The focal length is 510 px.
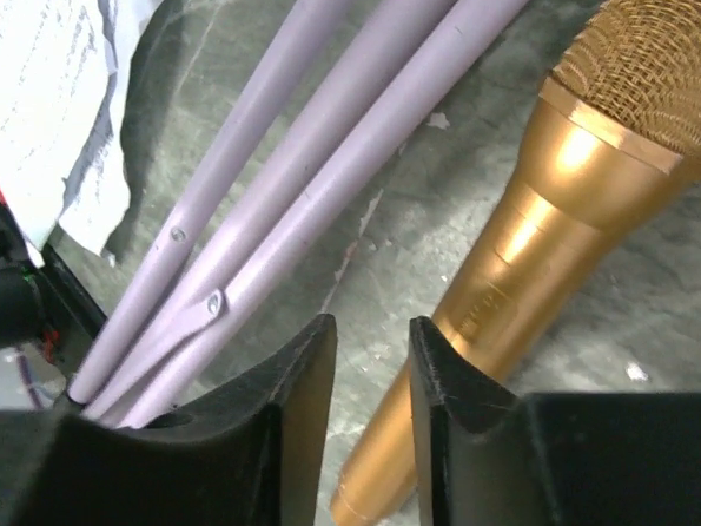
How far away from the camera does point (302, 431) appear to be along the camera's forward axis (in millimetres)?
96

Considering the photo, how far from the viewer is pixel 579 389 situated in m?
0.18

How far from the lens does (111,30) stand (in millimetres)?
293

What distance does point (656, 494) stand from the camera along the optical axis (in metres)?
0.03

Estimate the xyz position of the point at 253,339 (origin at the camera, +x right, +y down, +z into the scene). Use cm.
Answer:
(-5.2, 4.2, 28.7)

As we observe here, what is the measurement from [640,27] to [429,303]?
0.415 ft

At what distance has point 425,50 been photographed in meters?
0.13

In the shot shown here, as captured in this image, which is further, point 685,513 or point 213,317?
point 213,317

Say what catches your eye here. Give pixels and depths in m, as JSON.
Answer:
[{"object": "microphone", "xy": [567, 204], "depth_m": 0.129}]

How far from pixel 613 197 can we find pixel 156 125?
0.26 m

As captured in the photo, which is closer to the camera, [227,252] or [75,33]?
[227,252]

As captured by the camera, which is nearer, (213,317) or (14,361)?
(213,317)

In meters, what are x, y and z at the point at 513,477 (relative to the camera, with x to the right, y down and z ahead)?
(0.012, 0.016, 0.038)

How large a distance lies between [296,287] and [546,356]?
0.413 feet

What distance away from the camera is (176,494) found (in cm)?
5.0

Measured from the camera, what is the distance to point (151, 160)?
0.31 m

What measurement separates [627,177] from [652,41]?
30mm

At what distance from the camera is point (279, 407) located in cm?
8.1
